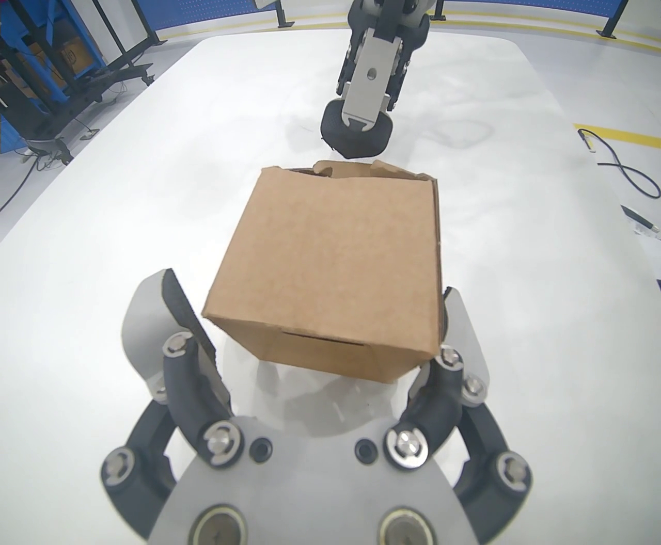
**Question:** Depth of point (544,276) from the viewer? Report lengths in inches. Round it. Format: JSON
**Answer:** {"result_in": 7}

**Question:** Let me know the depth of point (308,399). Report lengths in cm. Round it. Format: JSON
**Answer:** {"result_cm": 14}

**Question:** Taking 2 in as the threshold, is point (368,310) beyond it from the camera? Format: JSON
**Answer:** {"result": true}

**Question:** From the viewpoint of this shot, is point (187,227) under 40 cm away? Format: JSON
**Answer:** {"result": true}

